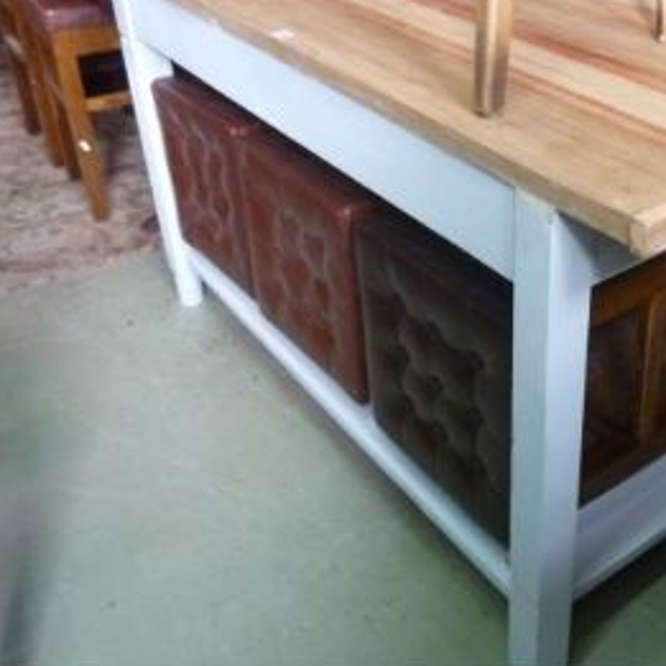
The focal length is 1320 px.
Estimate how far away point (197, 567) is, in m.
2.398
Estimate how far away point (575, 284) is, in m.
1.758
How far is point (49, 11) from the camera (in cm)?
340.4
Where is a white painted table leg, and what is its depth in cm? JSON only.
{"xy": [544, 429], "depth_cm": 183.9}
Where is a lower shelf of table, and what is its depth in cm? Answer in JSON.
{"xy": [613, 506], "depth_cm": 220.1}
